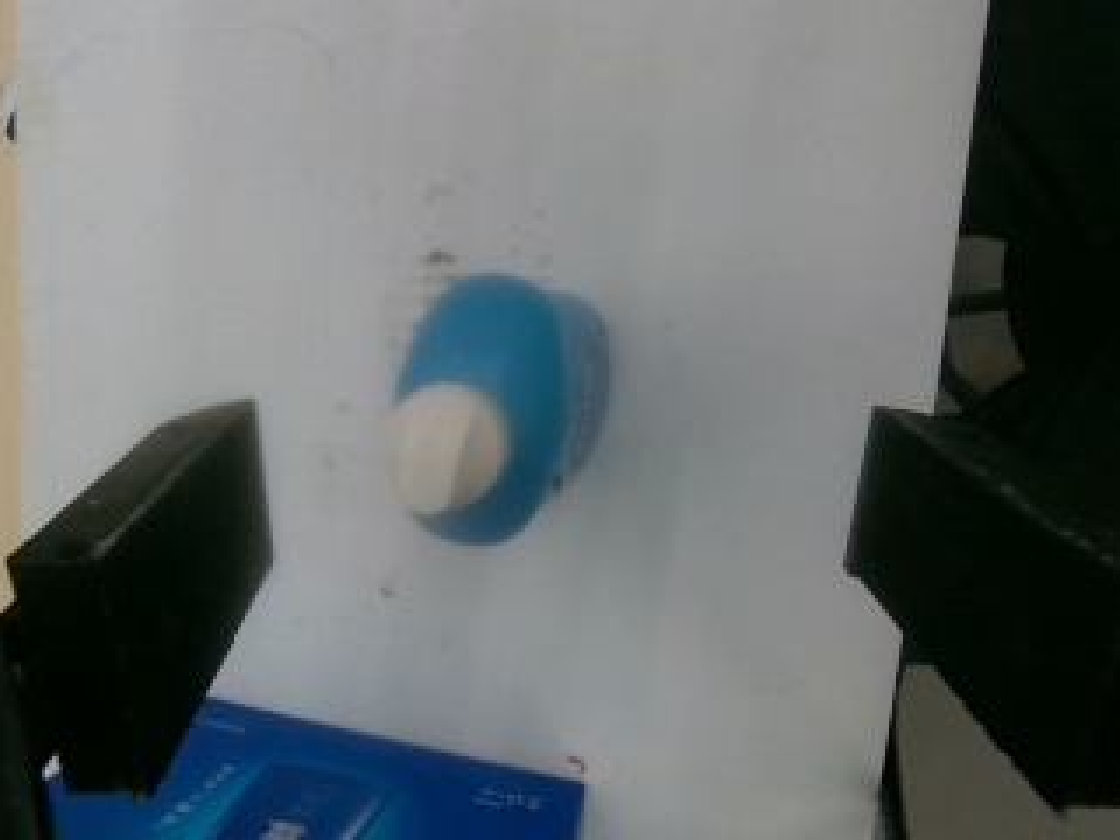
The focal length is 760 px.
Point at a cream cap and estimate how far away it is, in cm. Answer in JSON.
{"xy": [446, 449], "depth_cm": 19.3}
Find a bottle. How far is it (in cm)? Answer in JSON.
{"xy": [512, 411], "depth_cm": 21.4}
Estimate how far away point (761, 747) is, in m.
0.376
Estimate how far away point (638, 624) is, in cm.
38.5
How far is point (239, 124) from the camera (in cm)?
40.9
